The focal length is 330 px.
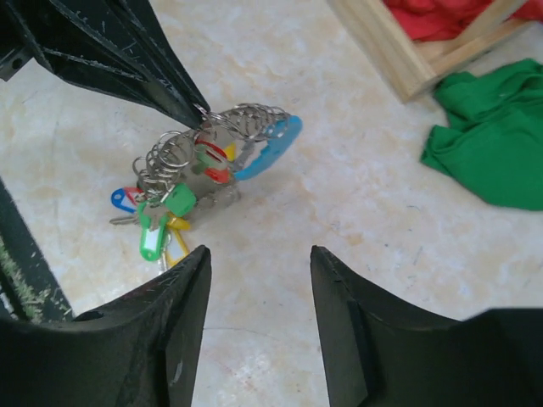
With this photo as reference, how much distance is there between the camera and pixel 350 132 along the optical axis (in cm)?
39.3

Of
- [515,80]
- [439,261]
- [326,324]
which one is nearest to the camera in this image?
[326,324]

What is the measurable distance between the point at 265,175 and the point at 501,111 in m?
0.302

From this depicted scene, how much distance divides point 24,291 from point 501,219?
0.530 m

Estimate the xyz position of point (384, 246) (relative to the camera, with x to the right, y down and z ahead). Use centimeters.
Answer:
(12.6, 4.5, 36.9)

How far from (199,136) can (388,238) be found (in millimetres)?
259

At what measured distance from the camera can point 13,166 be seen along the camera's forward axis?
327 millimetres

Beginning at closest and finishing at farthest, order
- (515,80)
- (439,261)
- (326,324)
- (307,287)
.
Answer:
(326,324)
(307,287)
(439,261)
(515,80)

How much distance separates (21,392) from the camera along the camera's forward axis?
0.121 feet

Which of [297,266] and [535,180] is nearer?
[297,266]

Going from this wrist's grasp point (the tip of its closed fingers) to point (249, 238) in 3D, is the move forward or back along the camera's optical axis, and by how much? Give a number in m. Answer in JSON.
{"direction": "forward", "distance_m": 0.199}

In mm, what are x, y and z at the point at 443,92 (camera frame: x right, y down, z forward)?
(208, -138, 399)

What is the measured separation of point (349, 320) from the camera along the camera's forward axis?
81mm

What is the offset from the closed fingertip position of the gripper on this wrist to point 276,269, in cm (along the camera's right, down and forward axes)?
(0.9, 4.5, 19.6)

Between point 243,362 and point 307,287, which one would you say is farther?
point 307,287

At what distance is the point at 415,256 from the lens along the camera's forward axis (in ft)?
1.222

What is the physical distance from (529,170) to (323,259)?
0.394 meters

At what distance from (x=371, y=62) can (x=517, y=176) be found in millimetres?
222

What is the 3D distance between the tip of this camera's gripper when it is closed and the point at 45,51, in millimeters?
138

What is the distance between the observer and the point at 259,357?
0.325 metres

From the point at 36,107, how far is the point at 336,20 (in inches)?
14.37

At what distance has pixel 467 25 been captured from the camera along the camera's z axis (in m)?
0.420

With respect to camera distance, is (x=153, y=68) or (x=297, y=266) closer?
(x=153, y=68)

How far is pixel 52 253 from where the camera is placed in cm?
31.6

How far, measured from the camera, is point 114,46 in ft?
0.457

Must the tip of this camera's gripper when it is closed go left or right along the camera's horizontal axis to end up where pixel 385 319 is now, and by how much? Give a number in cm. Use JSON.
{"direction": "right", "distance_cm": 2.7}

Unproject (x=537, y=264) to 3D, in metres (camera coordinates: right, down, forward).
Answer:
(0.320, 0.070, 0.395)
